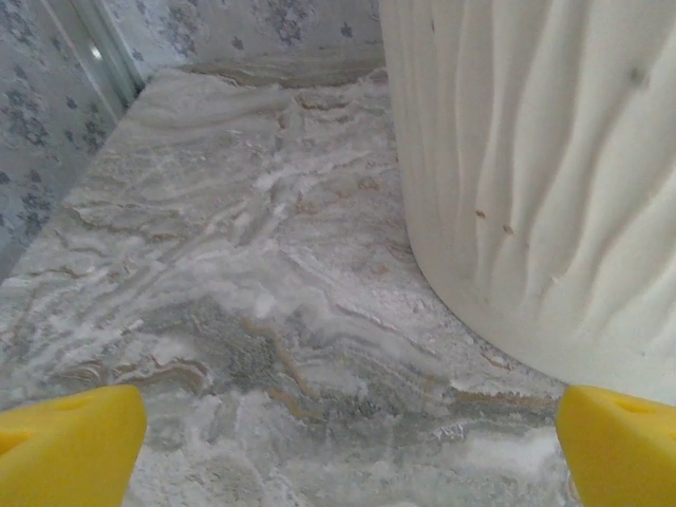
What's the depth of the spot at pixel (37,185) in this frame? ~0.358 m.
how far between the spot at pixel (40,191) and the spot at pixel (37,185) ~0.006 m.
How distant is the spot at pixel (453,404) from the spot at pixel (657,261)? ~0.101 m.
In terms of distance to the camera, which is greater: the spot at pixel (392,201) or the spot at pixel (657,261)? The spot at pixel (392,201).
